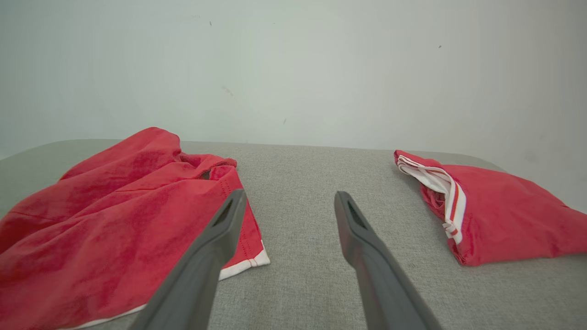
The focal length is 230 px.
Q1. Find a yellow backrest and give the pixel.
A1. I don't see a yellow backrest.

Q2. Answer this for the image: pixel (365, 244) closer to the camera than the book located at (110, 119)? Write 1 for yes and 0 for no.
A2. I can't spot any book.

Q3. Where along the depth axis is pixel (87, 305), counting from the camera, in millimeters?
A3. 158 millimetres

